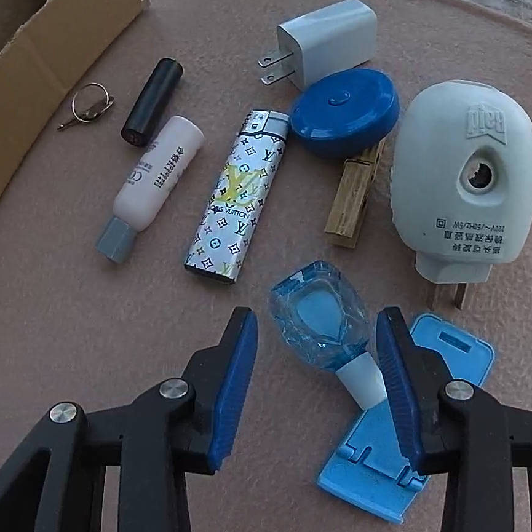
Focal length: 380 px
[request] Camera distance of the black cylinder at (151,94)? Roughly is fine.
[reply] 179 millimeters.
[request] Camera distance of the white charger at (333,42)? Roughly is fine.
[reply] 168 millimeters.
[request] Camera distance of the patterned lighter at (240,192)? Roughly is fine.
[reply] 156 millimeters.
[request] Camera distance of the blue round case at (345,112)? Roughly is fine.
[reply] 156 millimeters.
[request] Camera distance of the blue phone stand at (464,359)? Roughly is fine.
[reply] 128 millimeters.
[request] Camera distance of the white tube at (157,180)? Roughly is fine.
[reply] 155 millimeters.
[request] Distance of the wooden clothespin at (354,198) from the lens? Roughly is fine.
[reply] 149 millimeters.
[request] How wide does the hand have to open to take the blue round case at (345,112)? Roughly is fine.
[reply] 49 millimeters.
